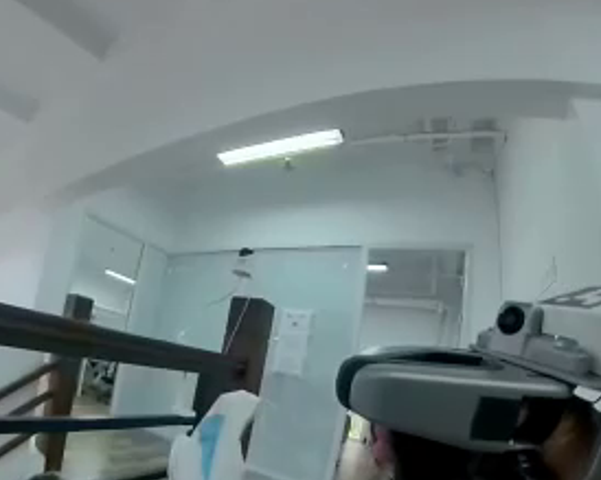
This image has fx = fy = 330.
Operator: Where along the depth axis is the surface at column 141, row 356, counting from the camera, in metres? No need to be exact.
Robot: Depth: 0.72 m.
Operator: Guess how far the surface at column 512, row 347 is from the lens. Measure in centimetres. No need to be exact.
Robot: It's 17 cm away.
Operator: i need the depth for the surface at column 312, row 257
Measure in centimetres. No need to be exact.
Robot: I'd estimate 411 cm.
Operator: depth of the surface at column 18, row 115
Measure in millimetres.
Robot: That's 3713 mm.
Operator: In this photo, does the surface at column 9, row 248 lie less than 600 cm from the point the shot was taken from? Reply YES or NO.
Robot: YES.
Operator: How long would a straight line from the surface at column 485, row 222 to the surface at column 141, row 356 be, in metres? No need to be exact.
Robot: Approximately 3.85 m.
